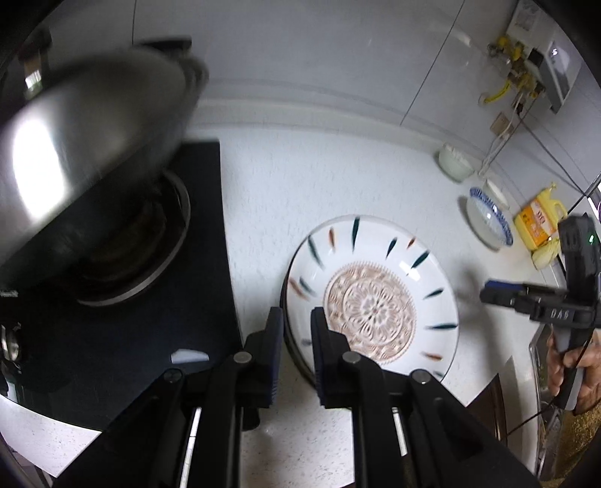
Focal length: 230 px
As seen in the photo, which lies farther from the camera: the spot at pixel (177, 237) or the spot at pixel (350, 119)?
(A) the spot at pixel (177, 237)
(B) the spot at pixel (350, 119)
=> B
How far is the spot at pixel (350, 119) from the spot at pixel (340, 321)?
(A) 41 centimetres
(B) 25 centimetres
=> A
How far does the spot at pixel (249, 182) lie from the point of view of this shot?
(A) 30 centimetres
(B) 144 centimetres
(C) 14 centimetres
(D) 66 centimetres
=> A
